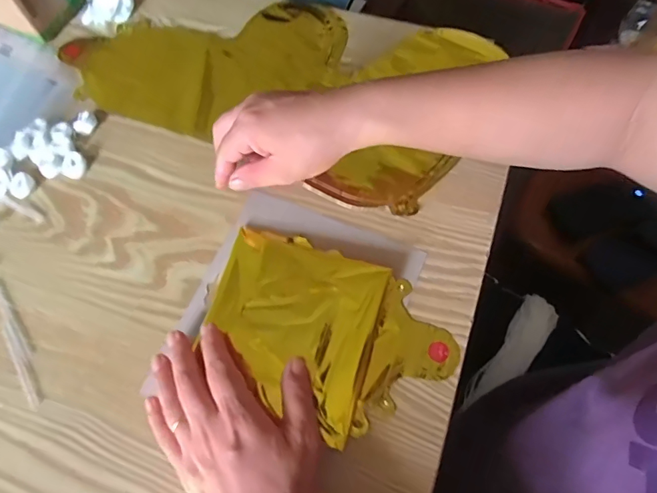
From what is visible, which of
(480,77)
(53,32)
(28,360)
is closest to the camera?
(480,77)

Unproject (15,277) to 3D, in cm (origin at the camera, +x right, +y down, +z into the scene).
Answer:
(-27.2, 2.7, 40.1)

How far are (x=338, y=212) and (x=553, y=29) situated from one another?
29.59 inches

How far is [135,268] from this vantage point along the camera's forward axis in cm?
39.5

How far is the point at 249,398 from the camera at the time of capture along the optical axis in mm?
303

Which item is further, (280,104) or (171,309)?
(171,309)

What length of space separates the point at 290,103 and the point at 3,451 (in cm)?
33.6

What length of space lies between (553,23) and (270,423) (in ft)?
3.006

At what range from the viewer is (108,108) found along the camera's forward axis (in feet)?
1.531

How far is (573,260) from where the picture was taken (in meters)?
0.736

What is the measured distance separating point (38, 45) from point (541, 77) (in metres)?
0.509

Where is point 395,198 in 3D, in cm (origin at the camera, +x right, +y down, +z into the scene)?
(5.9, -4.3, 40.8)

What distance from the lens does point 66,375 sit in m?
0.365

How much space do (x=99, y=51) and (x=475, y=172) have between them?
1.318 ft

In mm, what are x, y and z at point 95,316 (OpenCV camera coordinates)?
(-192, 58, 381)

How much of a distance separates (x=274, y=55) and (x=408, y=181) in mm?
203

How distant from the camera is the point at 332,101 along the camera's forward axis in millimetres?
325

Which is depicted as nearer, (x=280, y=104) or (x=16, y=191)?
(x=280, y=104)

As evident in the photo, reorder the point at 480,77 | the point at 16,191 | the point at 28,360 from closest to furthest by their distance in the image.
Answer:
the point at 480,77 → the point at 28,360 → the point at 16,191

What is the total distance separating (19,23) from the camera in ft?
1.617

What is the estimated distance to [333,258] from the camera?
37.2 cm

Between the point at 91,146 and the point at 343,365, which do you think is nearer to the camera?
the point at 343,365

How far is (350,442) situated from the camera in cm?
33.3
